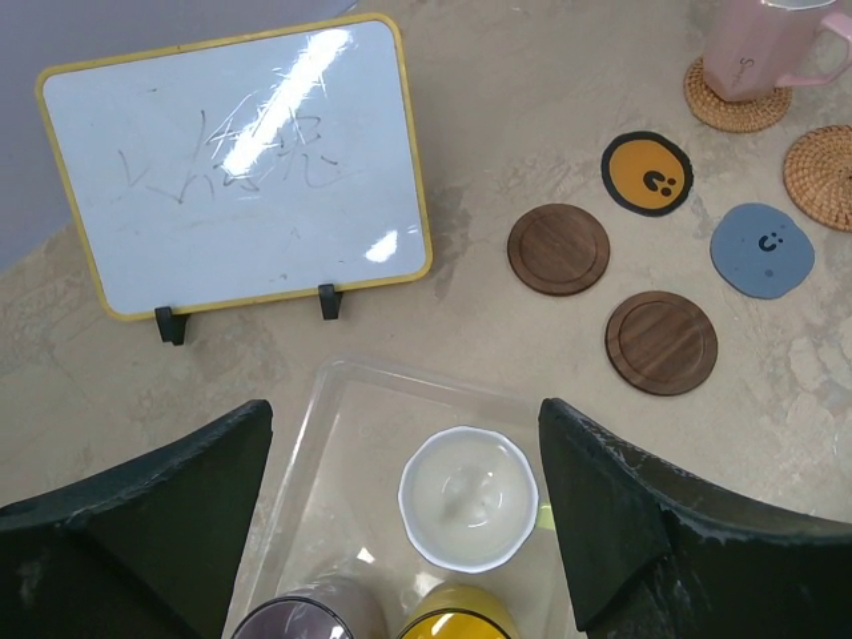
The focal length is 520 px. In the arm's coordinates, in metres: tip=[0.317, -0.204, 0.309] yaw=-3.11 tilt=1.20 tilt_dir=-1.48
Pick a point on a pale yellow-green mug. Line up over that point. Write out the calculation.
Pale yellow-green mug: at (469, 497)
Going straight down, the gripper lands at: (456, 471)
Gap right in the image ≈ 0.008 m
Gap up in the image ≈ -0.015 m
Image right, in the arm's axes = (cos(yaw), sin(yaw)) = (cos(-3.11), sin(-3.11)) = (-1.000, -0.032)
Image up, in the arm's axes = (-sin(yaw), cos(yaw)) = (0.032, -1.000)
Move = gap right × image right + gap up × image up = 0.008 × (-1.000, -0.032) + (-0.015) × (0.032, -1.000) = (-0.008, 0.015) m
Target = tip + move = (0.317, -0.204) + (-0.008, 0.015) = (0.309, -0.189) m
Length of the move = √((-0.008)² + 0.015²) = 0.017 m
Lined up already (within 0.02 m)? 0.017 < 0.02, so yes
